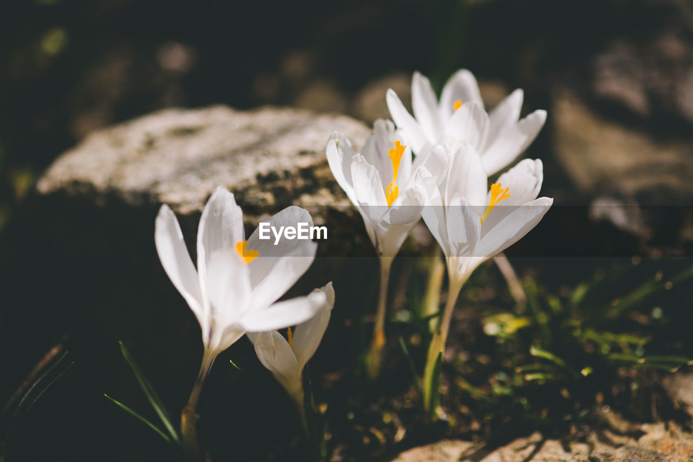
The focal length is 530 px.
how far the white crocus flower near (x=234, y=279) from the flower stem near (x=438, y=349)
84 millimeters
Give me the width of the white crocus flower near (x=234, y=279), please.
46 millimeters
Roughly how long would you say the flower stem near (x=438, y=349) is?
48 millimeters
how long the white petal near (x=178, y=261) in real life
36 millimeters
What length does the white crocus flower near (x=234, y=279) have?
71 millimeters
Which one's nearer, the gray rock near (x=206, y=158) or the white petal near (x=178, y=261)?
the white petal
